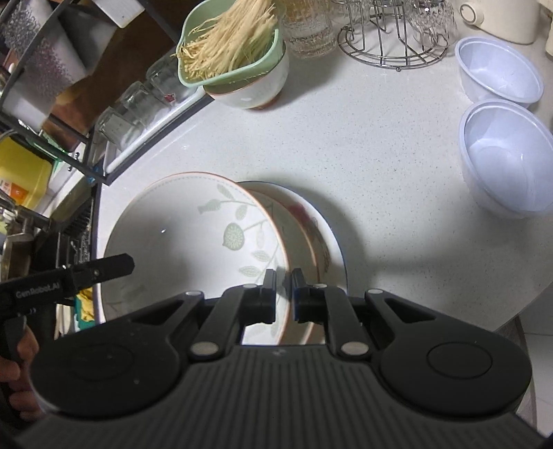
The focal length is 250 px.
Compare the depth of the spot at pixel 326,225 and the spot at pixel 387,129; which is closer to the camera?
The spot at pixel 326,225.
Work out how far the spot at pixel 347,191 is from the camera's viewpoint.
23.7 centimeters.
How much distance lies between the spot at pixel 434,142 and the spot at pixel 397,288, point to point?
15.0 centimeters.
